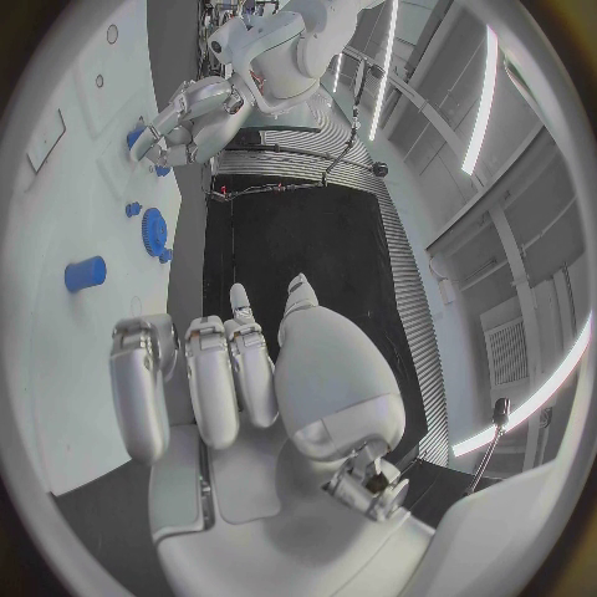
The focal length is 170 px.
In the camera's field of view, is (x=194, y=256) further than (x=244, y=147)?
No

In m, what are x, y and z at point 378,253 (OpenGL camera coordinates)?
(0.689, 0.293, -1.234)

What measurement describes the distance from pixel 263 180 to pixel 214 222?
383 mm

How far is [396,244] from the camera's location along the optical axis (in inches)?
54.74

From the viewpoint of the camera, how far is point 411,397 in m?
1.012

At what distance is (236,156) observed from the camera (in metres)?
1.024

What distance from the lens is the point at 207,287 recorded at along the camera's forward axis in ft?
2.533

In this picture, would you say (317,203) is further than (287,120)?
Yes

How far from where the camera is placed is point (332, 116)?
6.345 feet

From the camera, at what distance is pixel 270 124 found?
1.602 feet

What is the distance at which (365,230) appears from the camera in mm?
1225

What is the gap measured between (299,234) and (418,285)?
126.2 cm

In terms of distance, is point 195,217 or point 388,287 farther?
point 388,287

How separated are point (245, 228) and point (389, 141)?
3144 mm

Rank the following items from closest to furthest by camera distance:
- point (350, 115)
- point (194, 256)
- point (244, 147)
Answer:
1. point (194, 256)
2. point (244, 147)
3. point (350, 115)

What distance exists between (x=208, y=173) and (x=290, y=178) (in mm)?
621

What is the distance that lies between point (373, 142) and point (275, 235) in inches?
93.20

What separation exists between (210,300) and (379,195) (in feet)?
5.676

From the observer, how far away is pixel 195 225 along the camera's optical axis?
0.453 metres

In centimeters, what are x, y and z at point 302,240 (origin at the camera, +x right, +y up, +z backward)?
(5.8, 28.5, -100.6)

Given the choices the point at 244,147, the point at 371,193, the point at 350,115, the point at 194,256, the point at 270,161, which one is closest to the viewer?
the point at 194,256

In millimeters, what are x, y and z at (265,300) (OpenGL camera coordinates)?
(-144, -8, -859)

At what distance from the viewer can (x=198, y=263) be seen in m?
0.482
